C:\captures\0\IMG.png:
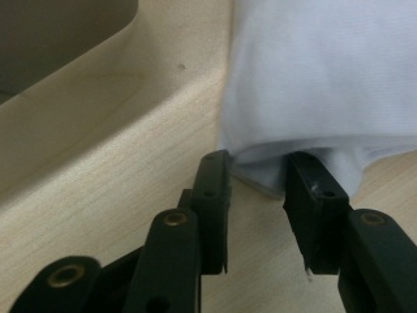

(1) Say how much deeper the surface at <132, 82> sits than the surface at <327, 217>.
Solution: 41 mm
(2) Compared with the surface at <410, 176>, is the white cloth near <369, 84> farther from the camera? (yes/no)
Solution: No
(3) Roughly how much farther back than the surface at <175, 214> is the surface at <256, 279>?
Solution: 43 mm
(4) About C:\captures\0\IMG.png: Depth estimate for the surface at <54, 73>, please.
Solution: 106 mm
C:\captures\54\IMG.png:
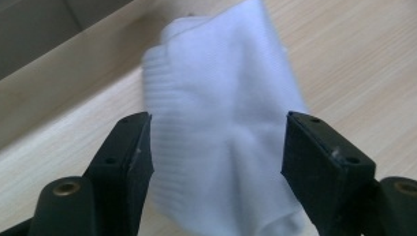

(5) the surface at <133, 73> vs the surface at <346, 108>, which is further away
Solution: The surface at <346, 108>
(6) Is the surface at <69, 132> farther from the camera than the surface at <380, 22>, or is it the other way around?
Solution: The surface at <380, 22>
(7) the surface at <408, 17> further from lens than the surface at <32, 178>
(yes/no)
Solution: Yes
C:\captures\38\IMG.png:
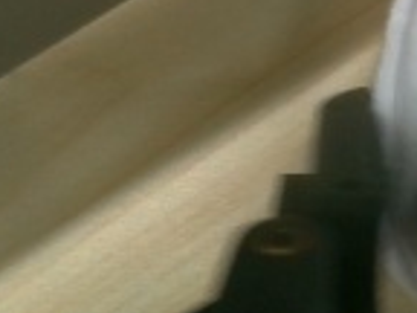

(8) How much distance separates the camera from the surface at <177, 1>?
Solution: 117 mm
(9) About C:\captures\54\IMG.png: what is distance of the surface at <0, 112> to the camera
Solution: 136 mm
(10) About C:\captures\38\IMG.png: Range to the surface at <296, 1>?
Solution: 114 mm
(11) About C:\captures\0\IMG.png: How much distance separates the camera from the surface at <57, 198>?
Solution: 108 mm
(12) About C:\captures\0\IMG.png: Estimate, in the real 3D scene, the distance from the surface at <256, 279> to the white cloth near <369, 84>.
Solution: 85 mm
